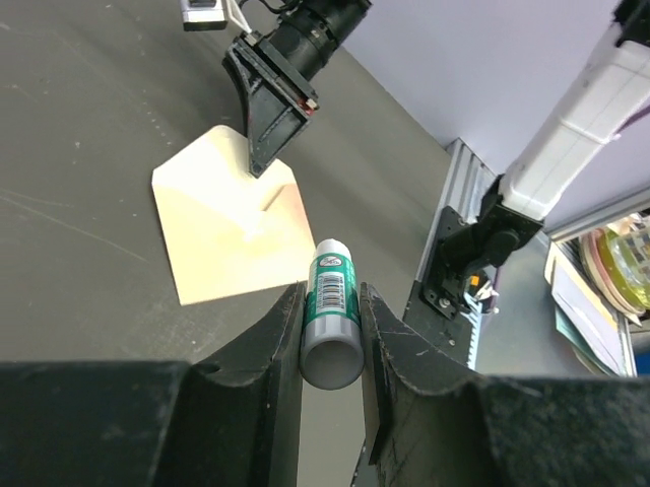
[INFO] closer: pixel column 361, row 395 or pixel column 378, row 55: pixel column 361, row 395
[INFO] pixel column 558, row 54 farther than pixel column 195, row 167 by (cm): 23
[INFO] line length pixel column 361, row 395 to pixel column 195, row 167 (cm): 28
[INFO] pixel column 219, row 184 compared to pixel column 482, row 215, nearer: pixel column 219, row 184
